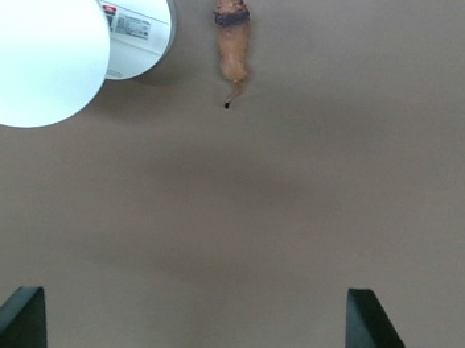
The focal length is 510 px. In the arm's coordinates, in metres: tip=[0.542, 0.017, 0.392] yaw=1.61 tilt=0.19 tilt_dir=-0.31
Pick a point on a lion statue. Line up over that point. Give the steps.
Lion statue: pixel (234, 42)
Where the gripper would land: (243, 71)
Gap right in the picture ≈ -0.007 m
Gap up in the picture ≈ 0.032 m
Picture right, in the arm's axes = (cos(yaw), sin(yaw)) = (cos(1.61), sin(1.61)) = (-0.039, 0.999)
Picture up, in the arm's axes = (-sin(yaw), cos(yaw)) = (-0.999, -0.039)
Move = gap right * picture right + gap up * picture up = -0.007 * (-0.039, 0.999) + 0.032 * (-0.999, -0.039) = (-0.032, -0.008) m
New position = tip + move = (0.542, 0.017) + (-0.032, -0.008) = (0.510, 0.009) m
Distance to move = sqrt((-0.032)^2 + (-0.008)^2) = 0.033 m
Lined up before the move (within 0.02 m)? 0.033 >= 0.02, so no
